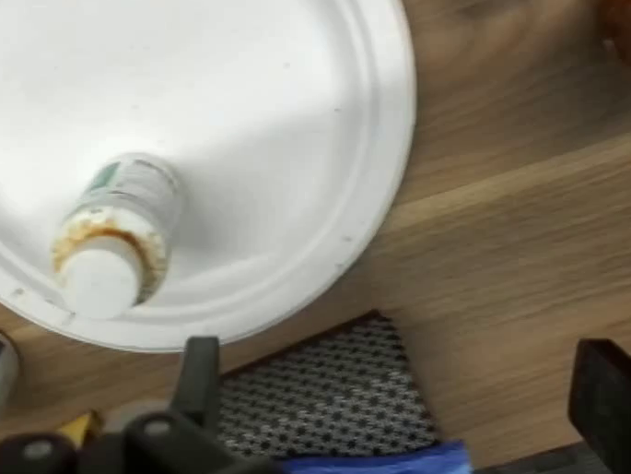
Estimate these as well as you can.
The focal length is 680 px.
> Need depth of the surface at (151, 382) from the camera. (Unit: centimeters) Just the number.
34.6
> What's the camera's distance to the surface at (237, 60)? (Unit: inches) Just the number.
11.4
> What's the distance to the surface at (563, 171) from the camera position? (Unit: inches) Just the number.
12.8
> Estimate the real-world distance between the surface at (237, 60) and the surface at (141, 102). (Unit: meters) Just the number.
0.045
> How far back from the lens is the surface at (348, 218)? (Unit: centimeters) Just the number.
30.5
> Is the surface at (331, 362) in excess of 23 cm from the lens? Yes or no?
yes
